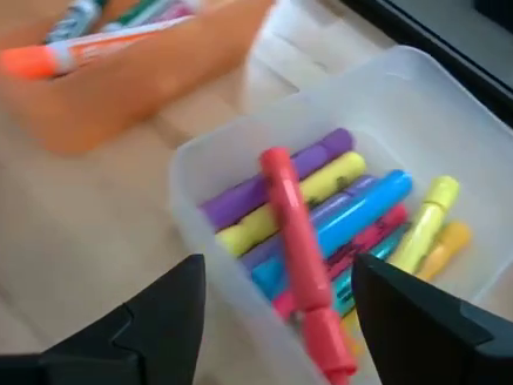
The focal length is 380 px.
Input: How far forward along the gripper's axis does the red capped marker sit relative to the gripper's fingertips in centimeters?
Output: 5.5
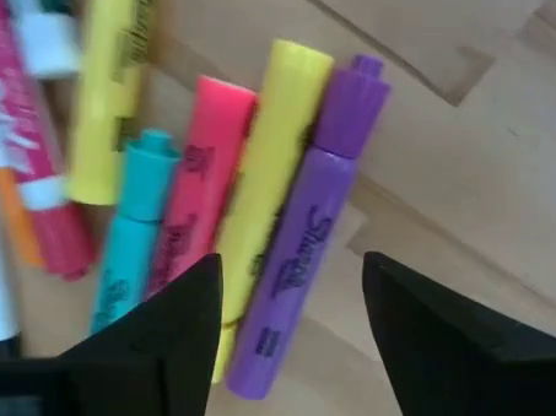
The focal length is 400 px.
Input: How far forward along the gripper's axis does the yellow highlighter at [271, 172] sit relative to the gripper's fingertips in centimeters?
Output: 2.3
